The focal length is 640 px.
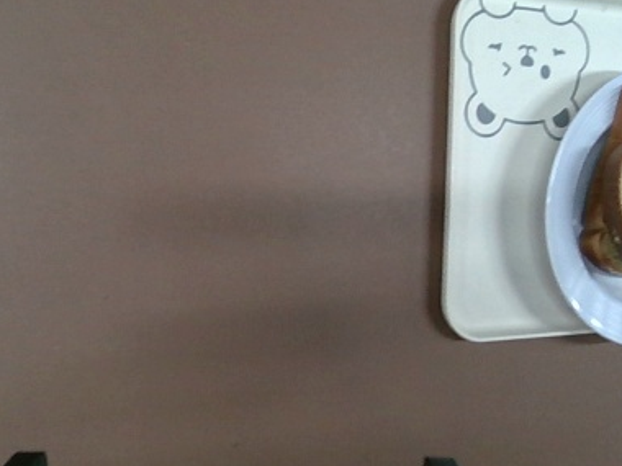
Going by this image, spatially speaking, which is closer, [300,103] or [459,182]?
[300,103]

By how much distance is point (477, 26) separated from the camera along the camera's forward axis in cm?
47.9

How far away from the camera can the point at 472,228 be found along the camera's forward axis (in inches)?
19.31

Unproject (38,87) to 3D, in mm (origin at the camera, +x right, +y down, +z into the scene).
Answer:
(-166, -89, 379)

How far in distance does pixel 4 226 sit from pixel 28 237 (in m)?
0.016

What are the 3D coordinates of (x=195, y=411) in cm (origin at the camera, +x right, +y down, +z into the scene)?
(-7.9, 12.2, 42.7)

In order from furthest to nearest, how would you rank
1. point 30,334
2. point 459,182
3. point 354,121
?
point 459,182
point 354,121
point 30,334

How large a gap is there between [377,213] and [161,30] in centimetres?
19.3

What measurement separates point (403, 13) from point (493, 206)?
15.9cm

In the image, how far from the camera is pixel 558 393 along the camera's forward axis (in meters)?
0.532

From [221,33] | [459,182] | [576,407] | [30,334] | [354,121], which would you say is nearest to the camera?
[30,334]

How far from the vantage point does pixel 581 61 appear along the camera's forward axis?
0.514m

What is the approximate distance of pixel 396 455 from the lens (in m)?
0.483

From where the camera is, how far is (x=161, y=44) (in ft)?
1.320

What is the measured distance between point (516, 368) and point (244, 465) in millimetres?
231

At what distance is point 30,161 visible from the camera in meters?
0.380

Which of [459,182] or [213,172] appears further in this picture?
[459,182]

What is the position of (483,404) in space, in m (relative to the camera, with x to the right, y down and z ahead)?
(0.137, 0.137, 0.507)

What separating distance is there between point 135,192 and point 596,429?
43.2cm

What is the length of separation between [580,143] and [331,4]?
0.686 ft

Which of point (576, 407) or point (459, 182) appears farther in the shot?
point (576, 407)

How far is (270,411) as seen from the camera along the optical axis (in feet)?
1.461

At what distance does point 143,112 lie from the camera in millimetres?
401
